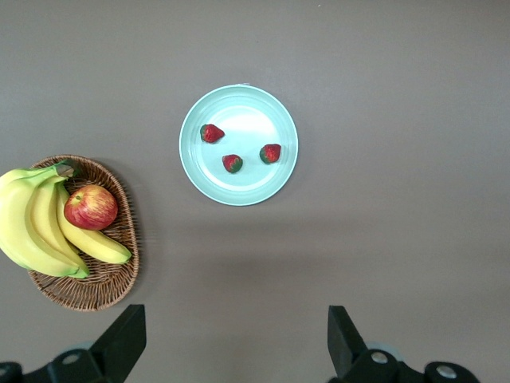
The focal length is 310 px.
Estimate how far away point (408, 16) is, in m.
0.498
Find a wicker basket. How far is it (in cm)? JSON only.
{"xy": [108, 283], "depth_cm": 56.6}
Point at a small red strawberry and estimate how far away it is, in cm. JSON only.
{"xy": [211, 133], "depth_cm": 50.9}
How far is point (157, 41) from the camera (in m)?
0.516
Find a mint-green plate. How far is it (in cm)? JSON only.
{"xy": [253, 120], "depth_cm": 52.5}
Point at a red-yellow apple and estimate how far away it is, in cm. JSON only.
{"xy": [91, 207], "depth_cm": 48.9}
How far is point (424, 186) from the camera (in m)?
0.532
